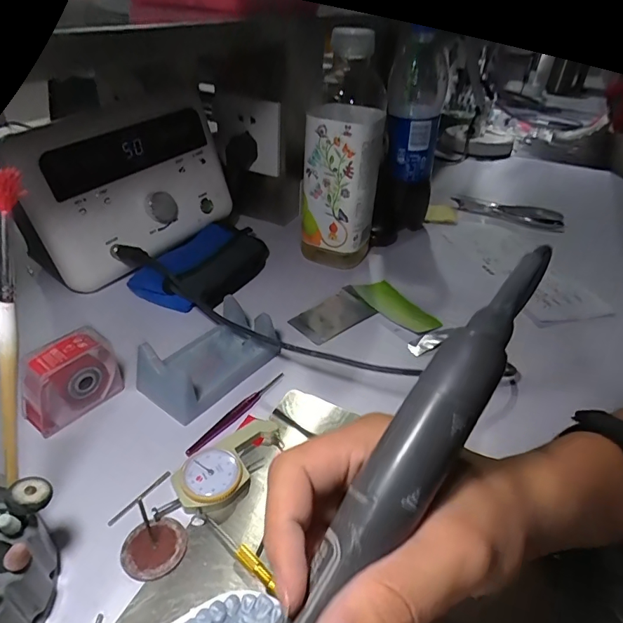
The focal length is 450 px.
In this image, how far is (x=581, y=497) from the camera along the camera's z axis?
201mm

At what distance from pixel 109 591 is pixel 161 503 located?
0.051m

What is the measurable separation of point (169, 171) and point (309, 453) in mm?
402

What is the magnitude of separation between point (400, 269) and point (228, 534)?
0.362 meters

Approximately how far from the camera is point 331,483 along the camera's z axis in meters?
0.175

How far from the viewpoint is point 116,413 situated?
0.330 meters

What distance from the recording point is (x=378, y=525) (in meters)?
0.156

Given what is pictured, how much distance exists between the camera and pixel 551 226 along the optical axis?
2.265 ft

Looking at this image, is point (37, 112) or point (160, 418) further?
point (37, 112)

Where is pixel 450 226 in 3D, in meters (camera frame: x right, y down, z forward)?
(0.203, -0.125, 0.655)

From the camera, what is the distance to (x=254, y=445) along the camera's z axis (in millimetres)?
312

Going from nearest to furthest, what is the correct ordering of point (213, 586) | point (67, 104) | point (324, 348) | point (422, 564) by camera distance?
point (422, 564) < point (213, 586) < point (324, 348) < point (67, 104)

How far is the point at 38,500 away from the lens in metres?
0.208

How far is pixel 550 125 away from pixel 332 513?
203.2 cm

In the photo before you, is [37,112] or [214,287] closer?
[214,287]

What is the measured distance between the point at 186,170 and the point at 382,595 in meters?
0.466

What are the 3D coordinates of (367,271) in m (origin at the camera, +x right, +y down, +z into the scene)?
(0.064, -0.046, 0.516)

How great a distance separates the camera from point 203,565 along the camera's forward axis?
24.7 cm

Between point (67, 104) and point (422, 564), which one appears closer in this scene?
point (422, 564)

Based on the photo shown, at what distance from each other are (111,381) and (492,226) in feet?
1.849

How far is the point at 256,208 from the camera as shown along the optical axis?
0.617 metres

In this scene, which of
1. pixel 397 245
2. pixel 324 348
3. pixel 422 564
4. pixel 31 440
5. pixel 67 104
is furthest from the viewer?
pixel 67 104

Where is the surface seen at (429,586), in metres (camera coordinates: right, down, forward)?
(0.038, 0.088, 0.143)
